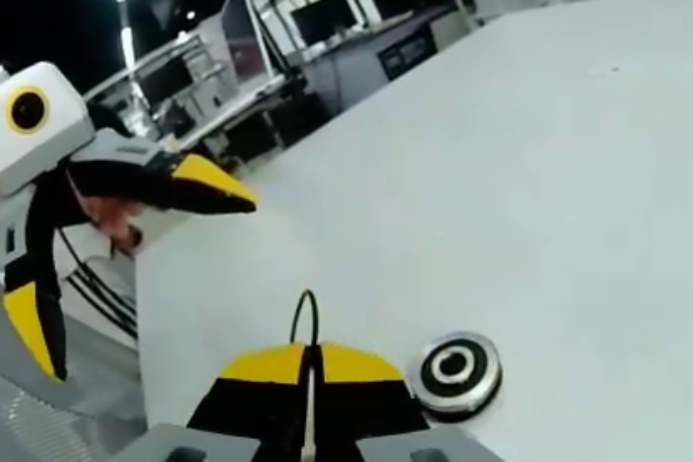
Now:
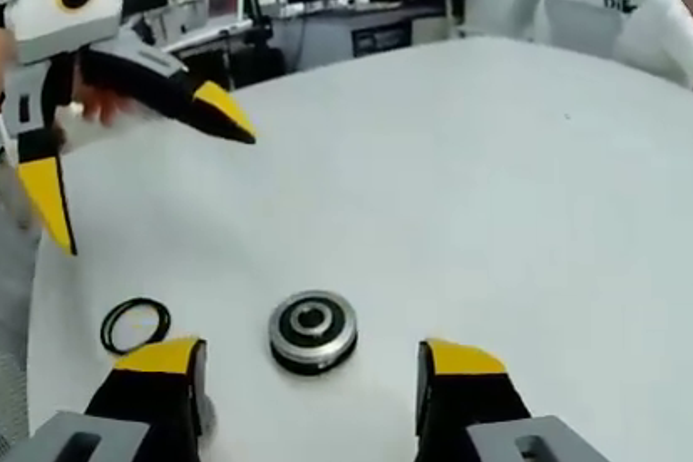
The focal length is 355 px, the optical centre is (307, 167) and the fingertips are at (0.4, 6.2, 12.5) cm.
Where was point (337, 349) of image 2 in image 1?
[485, 389]
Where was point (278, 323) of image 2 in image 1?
[420, 378]
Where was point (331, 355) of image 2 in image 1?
[481, 397]
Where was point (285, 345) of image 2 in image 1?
[432, 398]
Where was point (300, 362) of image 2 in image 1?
[450, 411]
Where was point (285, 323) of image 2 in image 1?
[427, 376]
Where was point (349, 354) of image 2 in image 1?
[495, 391]
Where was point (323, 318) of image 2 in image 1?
[466, 362]
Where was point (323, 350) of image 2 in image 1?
[472, 394]
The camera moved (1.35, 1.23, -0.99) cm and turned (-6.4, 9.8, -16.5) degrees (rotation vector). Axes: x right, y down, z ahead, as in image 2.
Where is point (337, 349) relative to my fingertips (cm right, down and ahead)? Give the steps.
Match in image 1: (485, 389)
Lens distortion: too large to triangulate
Depth ≈ 14.4 cm
Right of the camera ≈ 1.3 cm
Down from the camera ≈ 8.2 cm
Offset = (right, down, depth) - fingertips = (1.3, 8.2, 14.4) - (0.4, 6.2, 12.5) = (0.9, 2.0, 1.9) cm
Would the fingertips close on that exact spot? no
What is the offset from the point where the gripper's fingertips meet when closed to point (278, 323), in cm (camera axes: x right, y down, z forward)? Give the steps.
Match in image 1: (420, 378)
Lens distortion: too large to triangulate
Depth ≈ 15.8 cm
Right of the camera ≈ -1.4 cm
Down from the camera ≈ 7.5 cm
Offset = (right, down, depth) - fingertips = (-1.4, 7.5, 15.8) - (0.4, 6.2, 12.5) = (-1.8, 1.3, 3.3) cm
Would the fingertips close on that exact spot? no
